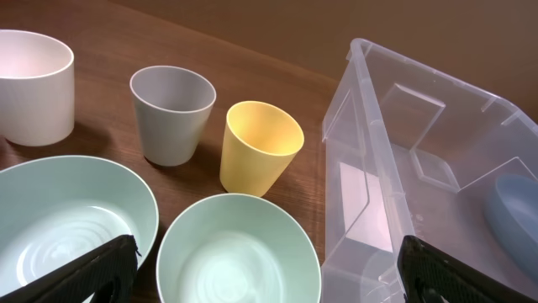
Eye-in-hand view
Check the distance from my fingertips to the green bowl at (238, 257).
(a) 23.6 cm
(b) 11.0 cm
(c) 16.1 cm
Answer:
(c)
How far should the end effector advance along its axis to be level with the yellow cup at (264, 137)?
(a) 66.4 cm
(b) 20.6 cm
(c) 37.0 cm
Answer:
(b)
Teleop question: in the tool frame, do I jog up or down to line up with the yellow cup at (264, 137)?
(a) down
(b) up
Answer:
(a)
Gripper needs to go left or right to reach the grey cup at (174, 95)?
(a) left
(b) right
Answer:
(a)
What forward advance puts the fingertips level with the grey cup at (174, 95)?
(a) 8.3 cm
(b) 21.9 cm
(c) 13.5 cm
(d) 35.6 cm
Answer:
(b)
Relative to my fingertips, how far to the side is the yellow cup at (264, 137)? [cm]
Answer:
0.6 cm left
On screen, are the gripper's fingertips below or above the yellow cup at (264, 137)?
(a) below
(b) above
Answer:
(a)
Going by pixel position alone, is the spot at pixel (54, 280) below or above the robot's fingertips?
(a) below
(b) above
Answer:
(a)
